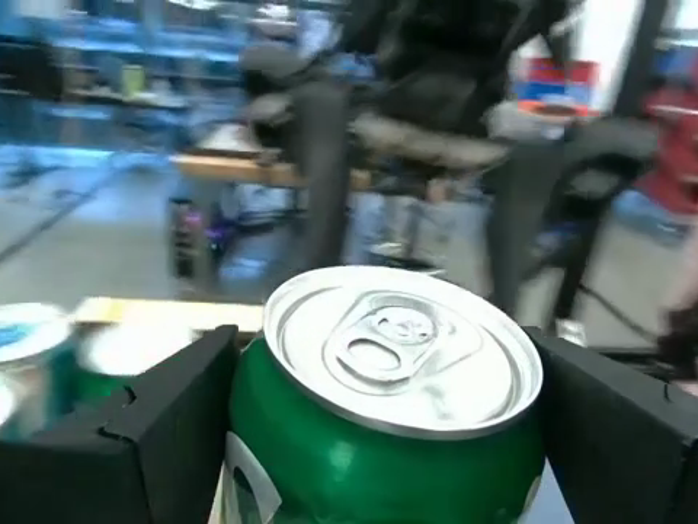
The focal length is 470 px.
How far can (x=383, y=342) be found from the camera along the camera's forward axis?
99 millimetres

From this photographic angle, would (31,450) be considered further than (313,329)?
No

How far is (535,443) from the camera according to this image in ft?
0.282

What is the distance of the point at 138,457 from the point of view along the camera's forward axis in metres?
0.060

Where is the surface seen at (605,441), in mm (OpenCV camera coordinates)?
(41, 29, 76)

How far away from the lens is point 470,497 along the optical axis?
0.273 feet

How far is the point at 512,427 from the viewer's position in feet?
0.290

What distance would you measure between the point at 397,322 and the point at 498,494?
39 mm

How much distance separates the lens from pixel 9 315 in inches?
8.78

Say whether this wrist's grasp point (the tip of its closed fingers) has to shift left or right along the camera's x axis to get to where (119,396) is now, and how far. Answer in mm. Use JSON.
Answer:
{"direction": "left", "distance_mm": 42}

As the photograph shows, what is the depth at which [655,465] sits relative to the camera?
67mm

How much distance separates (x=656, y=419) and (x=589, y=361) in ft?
0.067

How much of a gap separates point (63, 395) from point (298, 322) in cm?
17.1

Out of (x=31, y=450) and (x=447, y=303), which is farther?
(x=447, y=303)

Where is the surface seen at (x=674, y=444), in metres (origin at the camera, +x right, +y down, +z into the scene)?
(0.043, 0.024, 0.063)

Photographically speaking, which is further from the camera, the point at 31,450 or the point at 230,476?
the point at 230,476

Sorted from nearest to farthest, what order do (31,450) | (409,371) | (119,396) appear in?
(31,450), (119,396), (409,371)

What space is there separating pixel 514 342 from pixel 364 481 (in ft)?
0.145

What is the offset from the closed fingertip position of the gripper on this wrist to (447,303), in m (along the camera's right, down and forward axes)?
(0.017, -0.010, 0.007)

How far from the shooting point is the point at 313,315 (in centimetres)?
10.5

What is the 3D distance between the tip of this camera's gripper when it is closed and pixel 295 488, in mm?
37

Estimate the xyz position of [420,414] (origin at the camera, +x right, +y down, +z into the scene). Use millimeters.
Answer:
(13, 28, 87)

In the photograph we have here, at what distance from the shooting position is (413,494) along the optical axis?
0.082m

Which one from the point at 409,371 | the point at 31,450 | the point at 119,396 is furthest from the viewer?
the point at 409,371

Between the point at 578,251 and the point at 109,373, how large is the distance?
0.648 meters
